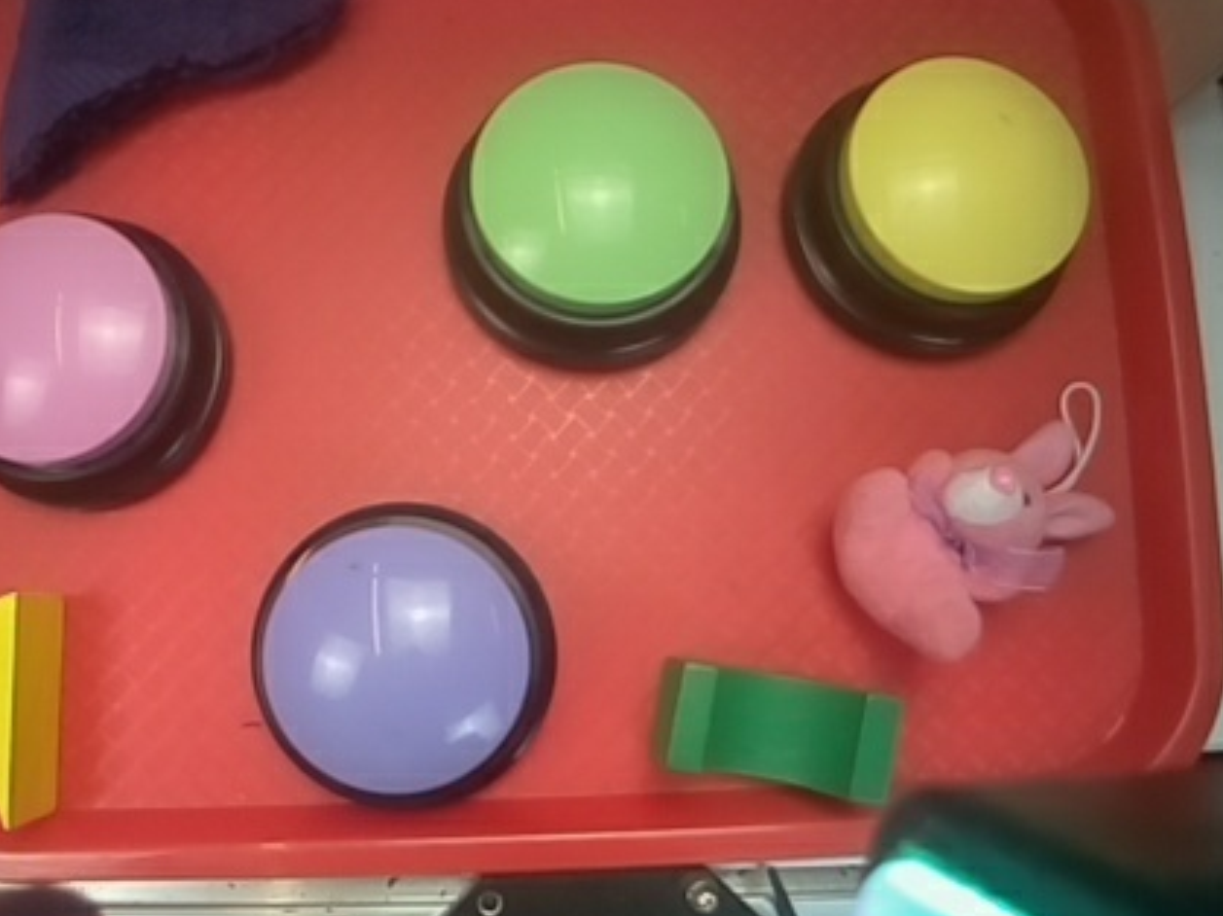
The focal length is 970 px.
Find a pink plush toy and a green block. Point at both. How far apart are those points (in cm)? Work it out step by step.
Pink plush toy: at (944, 552), depth ≈ 26.4 cm
Green block: at (780, 727), depth ≈ 26.9 cm
Offset across the image ≈ 6.6 cm
Depth offset = 26.9 − 26.4 = 0.5 cm
Straight-line distance = √(offset across the image² + depth offset²) = √(6.6² + 0.5²) = 6.6 cm
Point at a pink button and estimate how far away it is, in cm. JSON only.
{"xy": [77, 357], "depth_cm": 26.0}
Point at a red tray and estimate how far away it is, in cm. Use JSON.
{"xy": [494, 829], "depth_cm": 27.0}
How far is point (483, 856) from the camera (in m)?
0.269
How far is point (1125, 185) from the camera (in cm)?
29.1
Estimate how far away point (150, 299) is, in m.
0.264
